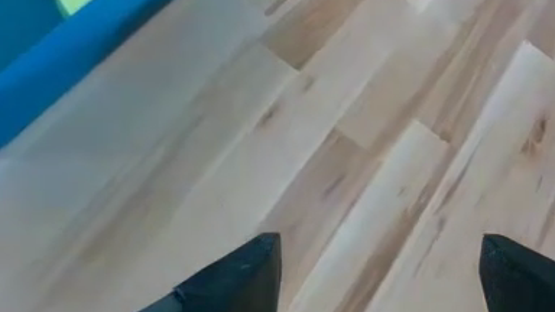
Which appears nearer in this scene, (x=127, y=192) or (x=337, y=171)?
(x=127, y=192)

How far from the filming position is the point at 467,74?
1.231 feet

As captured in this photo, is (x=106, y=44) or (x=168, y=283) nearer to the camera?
(x=168, y=283)

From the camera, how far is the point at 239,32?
0.349 meters

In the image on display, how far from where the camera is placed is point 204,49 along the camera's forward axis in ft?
1.116

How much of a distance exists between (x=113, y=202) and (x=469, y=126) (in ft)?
0.861

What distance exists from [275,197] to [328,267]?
0.058 m

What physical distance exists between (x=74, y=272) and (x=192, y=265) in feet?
0.210

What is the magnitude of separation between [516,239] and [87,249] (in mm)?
293

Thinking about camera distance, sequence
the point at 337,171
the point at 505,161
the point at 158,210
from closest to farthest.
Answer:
the point at 158,210 → the point at 337,171 → the point at 505,161

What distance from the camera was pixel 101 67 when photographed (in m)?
0.323

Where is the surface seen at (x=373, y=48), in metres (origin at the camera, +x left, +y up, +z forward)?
(-0.077, 0.085, 0.367)

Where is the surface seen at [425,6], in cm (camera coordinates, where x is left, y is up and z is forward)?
(-12.7, 12.8, 39.1)

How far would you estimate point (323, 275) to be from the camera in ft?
0.986

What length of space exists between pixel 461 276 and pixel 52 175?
0.892 feet

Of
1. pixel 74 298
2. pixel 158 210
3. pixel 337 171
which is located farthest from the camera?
pixel 337 171

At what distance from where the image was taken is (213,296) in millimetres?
75

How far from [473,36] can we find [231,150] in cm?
23.4

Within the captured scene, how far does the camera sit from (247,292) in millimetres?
79

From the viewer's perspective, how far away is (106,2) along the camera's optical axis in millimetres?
272

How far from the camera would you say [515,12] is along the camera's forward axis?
1.345 feet

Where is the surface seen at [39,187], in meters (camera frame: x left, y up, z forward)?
(0.136, -0.018, 0.292)

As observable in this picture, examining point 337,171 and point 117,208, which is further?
point 337,171
